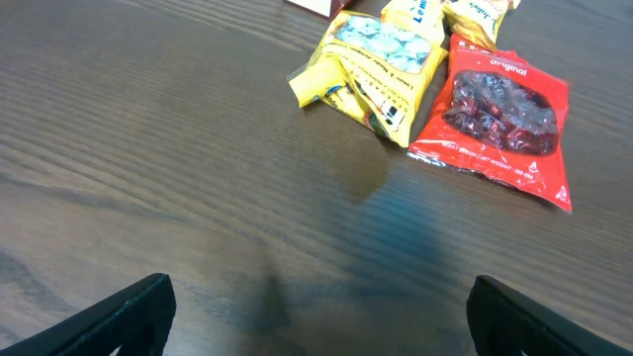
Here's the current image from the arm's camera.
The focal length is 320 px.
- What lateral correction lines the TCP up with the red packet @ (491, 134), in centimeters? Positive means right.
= +12.3
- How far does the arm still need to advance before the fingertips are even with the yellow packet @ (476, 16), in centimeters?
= 26.5
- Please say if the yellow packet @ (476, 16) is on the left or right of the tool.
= right
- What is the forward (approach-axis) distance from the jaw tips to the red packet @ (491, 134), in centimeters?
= 14.7
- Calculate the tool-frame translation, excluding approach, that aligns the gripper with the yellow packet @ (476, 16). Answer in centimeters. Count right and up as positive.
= +14.8, +7.7
